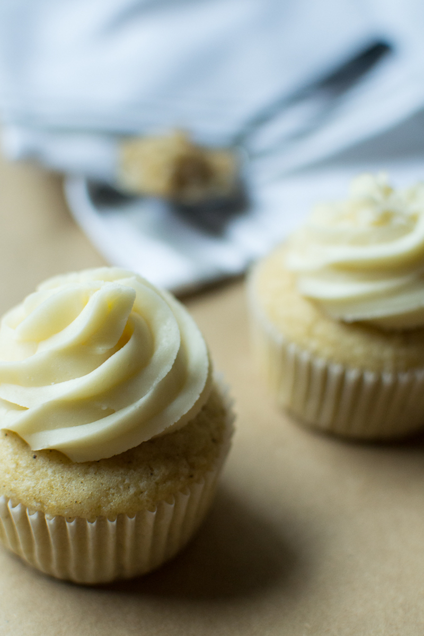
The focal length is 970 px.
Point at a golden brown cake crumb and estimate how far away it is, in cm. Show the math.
Position in the image: (176, 169)
Edge pixels: (121, 162), (237, 176)
Apparent size = √((237 − 121)² + (176 − 162)²) = 117 px
Actual size ≈ 4.3 cm
Distance = focal length × actual size ÷ apparent size = 970 × 4.3 ÷ 117 = 35.6 cm
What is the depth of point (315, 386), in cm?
28.1
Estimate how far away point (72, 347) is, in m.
0.233
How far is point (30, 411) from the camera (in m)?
0.230
